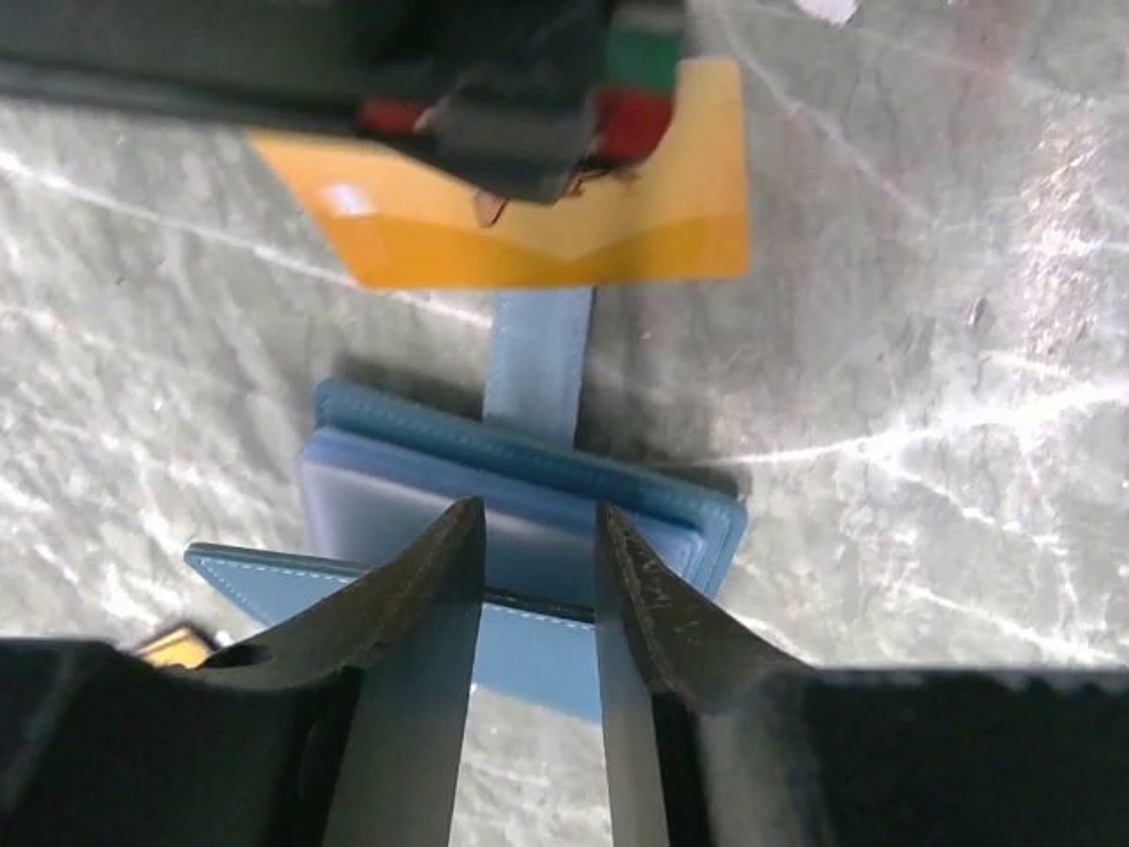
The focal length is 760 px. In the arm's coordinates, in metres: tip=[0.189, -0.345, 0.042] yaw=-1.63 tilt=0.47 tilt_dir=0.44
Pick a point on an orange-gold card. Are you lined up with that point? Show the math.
Orange-gold card: at (646, 224)
Where the gripper would land: (567, 460)
Error right in the picture ≈ 0.015 m
Error up in the picture ≈ 0.052 m
Picture right, in the arm's axes = (cos(yaw), sin(yaw)) = (cos(-1.63), sin(-1.63)) = (-0.059, -0.998)
Picture up, in the arm's axes = (-sin(yaw), cos(yaw)) = (0.998, -0.059)
Move = error right × picture right + error up × picture up = 0.015 × (-0.059, -0.998) + 0.052 × (0.998, -0.059) = (0.051, -0.018) m
Target = tip + move = (0.189, -0.345) + (0.051, -0.018) = (0.240, -0.363) m
Length of the move = √(0.051² + (-0.018)²) = 0.054 m
Lined up (within 0.02 m)? 0.054 ≥ 0.02, so no
